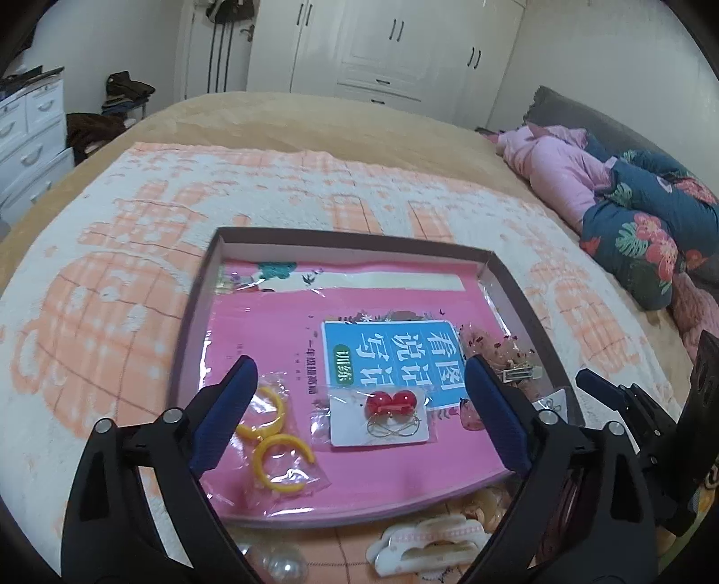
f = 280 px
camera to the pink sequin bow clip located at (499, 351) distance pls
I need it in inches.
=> 8.2
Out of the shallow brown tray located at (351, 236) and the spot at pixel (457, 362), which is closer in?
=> spot at pixel (457, 362)
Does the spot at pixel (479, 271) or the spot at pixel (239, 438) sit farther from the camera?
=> spot at pixel (479, 271)
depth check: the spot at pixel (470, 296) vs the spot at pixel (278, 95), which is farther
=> spot at pixel (278, 95)
